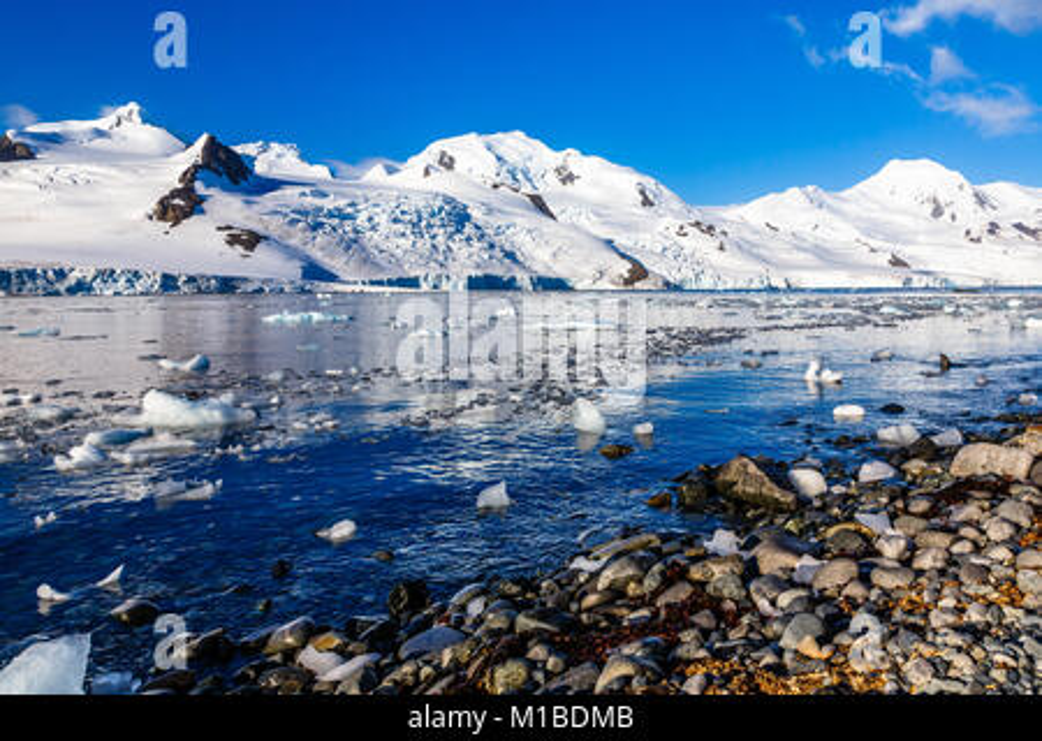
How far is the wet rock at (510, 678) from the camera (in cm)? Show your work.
Edge pixels: (489, 675), (531, 675)
Actual span ≈ 26.4 cm
Span in the image = 531 − 489 = 42 px
Focal length ≈ 630 px
Distance = focal length × actual span / span in the image = 630 × 26.4 / 42 = 396.0 cm
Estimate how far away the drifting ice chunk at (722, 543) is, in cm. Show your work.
Edge pixels: (703, 542), (741, 542)
Actual span ≈ 36.8 cm
Span in the image = 741 − 703 = 38 px
Distance = focal length × actual span / span in the image = 630 × 36.8 / 38 = 610.1 cm
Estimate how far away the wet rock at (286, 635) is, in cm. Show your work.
Edge pixels: (264, 648), (314, 626)
Actual span ≈ 41.5 cm
Span in the image = √((314 − 264)² + (648 − 626)²) = 55 px
Distance = focal length × actual span / span in the image = 630 × 41.5 / 55 = 475.4 cm
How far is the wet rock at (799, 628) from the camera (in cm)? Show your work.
Edge pixels: (779, 643), (824, 625)
Actual span ≈ 30.7 cm
Span in the image = √((824 − 779)² + (643 − 625)²) = 48 px
Distance = focal length × actual span / span in the image = 630 × 30.7 / 48 = 402.9 cm
